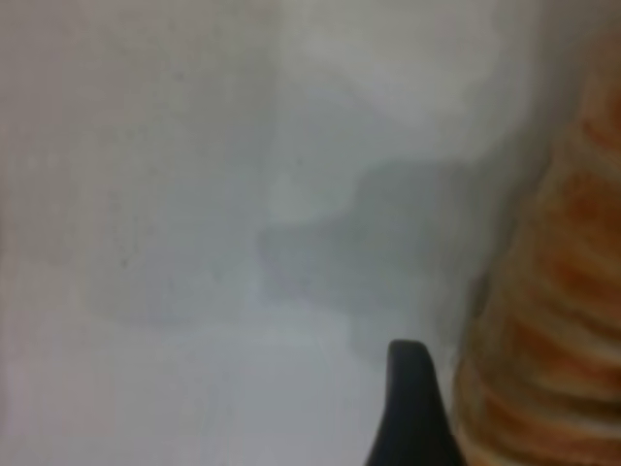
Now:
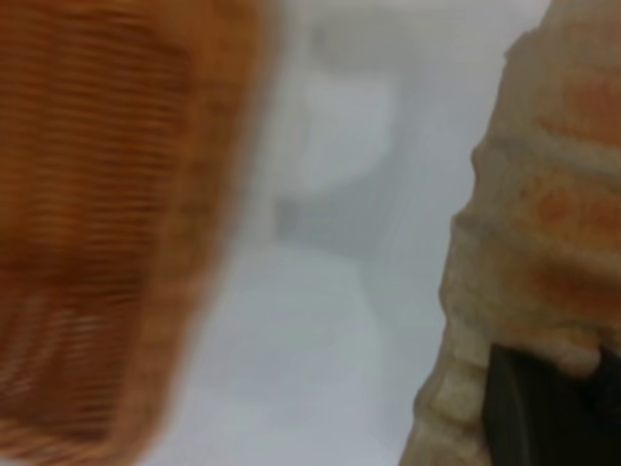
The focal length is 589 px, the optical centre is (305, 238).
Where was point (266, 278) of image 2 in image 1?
[76, 319]
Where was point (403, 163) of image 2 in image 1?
[260, 55]
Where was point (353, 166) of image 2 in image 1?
[158, 83]
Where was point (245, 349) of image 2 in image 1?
[89, 431]
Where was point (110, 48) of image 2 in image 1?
out of view
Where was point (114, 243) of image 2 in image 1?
out of view
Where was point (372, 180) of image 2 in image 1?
[206, 105]
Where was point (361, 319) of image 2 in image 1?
[268, 362]
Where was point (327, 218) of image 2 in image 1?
[145, 198]
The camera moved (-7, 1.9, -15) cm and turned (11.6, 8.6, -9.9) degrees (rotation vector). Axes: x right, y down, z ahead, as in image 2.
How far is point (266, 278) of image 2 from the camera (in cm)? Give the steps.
In image 1: (76, 319)
Lens distortion: small
Corrected for the turn = (76, 319) rotated by (-11.6, -8.6, 9.9) degrees = (-70, 402)
Parallax in x = -70 − 266 = -336 px
Pixels from centre = -70 − 305 = -375 px
Depth = (focal length × move right − pixels from centre × move ahead) / parallax = (589 × (-7) − (-375) × (-15)) / (-336) = (-4123 − 5625) / (-336) = -9748 / (-336) = 29.0 cm
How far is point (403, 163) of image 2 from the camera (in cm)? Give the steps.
In image 1: (260, 55)
Lens distortion: small
Corrected for the turn = (260, 55) rotated by (-11.6, -8.6, 9.9) degrees = (195, 165)
Parallax in x = 195 − 403 = -208 px
Pixels from centre = 195 − 305 = -110 px
Depth = (focal length × move right − pixels from centre × move ahead) / parallax = (589 × (-7) − (-110) × (-15)) / (-208) = (-4123 − 1650) / (-208) = -5773 / (-208) = 27.8 cm
